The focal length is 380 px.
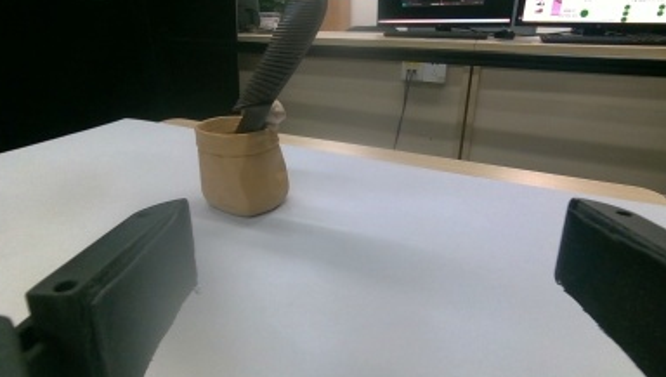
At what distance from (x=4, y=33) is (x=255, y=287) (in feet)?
4.67

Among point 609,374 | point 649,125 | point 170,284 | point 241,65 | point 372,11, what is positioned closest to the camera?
point 170,284

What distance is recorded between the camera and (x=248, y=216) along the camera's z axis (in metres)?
0.35

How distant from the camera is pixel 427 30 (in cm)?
170.1

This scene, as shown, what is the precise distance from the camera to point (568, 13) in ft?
4.70

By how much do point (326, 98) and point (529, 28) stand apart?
89.3 centimetres

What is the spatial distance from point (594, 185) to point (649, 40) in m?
1.20

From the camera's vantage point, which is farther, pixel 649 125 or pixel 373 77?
pixel 373 77

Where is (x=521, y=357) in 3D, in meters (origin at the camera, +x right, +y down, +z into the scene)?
(0.103, 0.092, 0.203)

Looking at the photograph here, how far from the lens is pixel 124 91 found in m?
1.52

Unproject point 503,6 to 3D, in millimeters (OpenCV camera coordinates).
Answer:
(712, -760, 1538)

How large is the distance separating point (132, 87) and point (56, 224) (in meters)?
1.40

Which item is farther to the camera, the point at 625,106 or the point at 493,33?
the point at 493,33

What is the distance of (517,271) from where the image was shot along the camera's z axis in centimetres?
26.8

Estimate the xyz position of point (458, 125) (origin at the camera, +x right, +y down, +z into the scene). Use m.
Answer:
(0.500, -0.248, 1.482)

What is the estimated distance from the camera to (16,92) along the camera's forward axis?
121.6 cm

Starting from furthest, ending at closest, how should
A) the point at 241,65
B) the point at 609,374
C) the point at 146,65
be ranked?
1. the point at 241,65
2. the point at 146,65
3. the point at 609,374

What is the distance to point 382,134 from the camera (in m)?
1.62

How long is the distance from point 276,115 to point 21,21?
4.463 ft

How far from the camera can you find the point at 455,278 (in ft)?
0.86

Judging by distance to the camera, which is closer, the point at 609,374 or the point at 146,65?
the point at 609,374

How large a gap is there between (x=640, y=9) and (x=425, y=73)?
798 millimetres

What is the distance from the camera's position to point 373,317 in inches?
9.18
